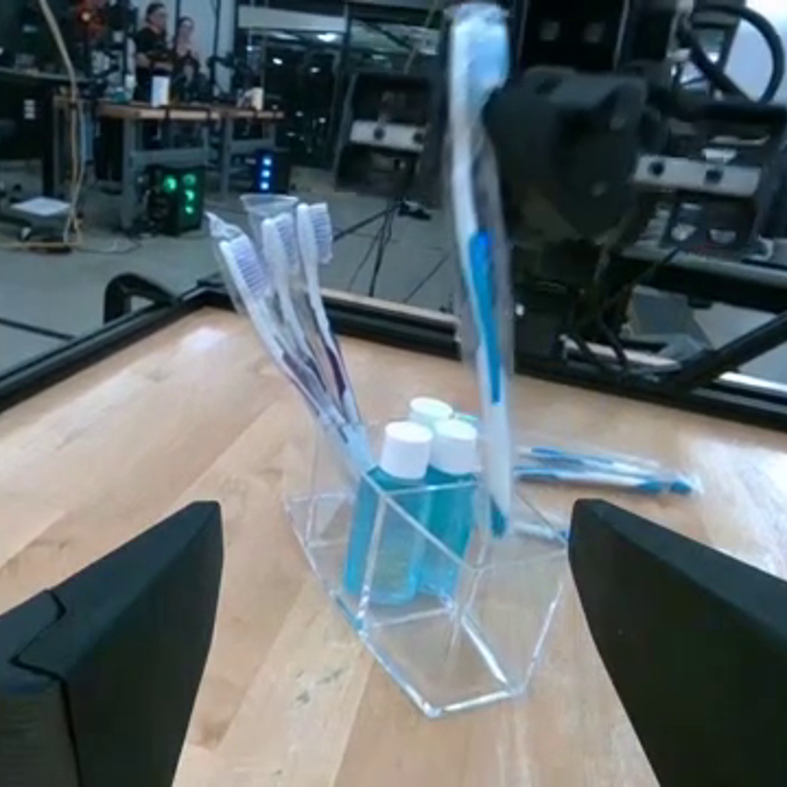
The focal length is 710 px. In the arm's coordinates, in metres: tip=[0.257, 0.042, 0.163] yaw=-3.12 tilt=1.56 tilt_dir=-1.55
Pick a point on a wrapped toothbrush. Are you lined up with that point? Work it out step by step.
Wrapped toothbrush: pixel (482, 261)
Going straight down, the gripper lands: below the image
Error right in the image ≈ 0.039 m
Error up in the image ≈ 0.141 m
Image right, in the arm's axes = (cos(yaw), sin(yaw)) = (cos(-3.12), sin(-3.12)) = (-1.000, -0.022)
Image up, in the arm's axes = (-sin(yaw), cos(yaw)) = (0.022, -1.000)
Move = error right × image right + error up × image up = 0.039 × (-1.000, -0.022) + 0.141 × (0.022, -1.000) = (-0.036, -0.142) m
Goal = tip + move = (0.257, 0.042) + (-0.036, -0.142) = (0.221, -0.100) m
Distance to move = √((-0.036)² + (-0.142)²) = 0.146 m
Lined up (within 0.02 m)? 0.146 ≥ 0.02, so no
